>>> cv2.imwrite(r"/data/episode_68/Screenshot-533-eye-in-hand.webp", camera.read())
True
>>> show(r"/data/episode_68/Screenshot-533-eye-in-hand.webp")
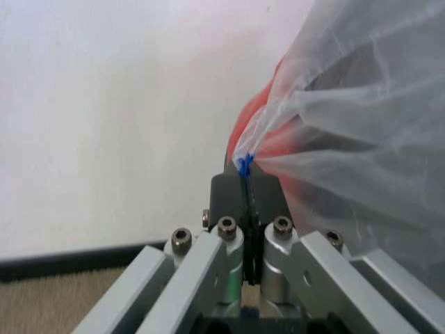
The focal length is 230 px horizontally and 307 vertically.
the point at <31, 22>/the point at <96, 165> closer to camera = point at <31, 22>
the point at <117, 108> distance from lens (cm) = 40.6
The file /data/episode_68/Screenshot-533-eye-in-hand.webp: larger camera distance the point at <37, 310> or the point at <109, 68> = point at <37, 310>
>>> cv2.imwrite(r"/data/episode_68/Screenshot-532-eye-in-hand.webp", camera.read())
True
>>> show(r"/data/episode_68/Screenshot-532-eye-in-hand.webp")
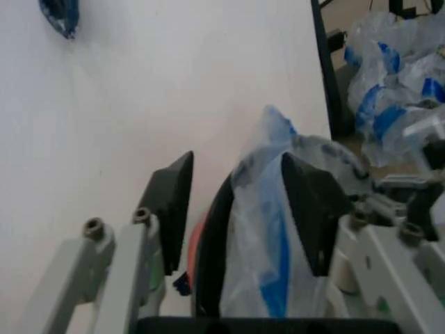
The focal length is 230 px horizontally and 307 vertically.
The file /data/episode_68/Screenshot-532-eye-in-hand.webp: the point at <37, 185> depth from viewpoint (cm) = 33.8
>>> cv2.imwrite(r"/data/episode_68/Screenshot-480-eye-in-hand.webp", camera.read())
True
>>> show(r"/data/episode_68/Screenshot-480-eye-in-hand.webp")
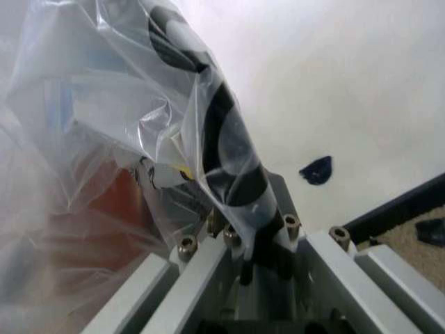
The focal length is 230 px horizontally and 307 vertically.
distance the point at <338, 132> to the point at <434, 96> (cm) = 14.2
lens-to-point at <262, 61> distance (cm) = 40.4
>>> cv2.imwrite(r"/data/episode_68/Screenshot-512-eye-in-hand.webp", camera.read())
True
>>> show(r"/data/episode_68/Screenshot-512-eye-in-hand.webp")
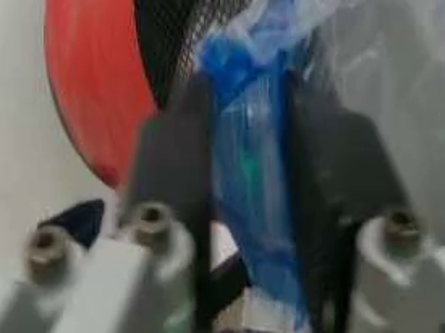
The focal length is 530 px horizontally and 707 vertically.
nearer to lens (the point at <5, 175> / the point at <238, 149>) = point at <238, 149>
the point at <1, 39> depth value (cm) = 40.2
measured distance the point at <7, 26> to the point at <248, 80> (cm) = 32.5
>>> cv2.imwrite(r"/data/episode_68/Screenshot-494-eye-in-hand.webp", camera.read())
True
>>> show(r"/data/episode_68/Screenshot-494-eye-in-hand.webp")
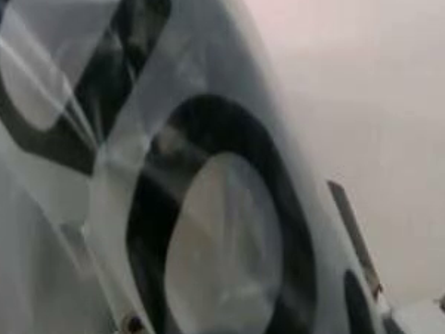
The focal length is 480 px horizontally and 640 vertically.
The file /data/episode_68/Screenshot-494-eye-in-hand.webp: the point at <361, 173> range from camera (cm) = 38.7
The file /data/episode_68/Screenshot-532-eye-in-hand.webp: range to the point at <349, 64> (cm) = 99.1
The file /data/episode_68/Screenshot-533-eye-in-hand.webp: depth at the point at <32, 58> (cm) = 35.6
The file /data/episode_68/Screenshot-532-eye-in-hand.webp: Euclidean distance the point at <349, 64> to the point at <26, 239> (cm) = 116.1
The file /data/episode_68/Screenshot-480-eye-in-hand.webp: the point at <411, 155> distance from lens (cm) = 40.6
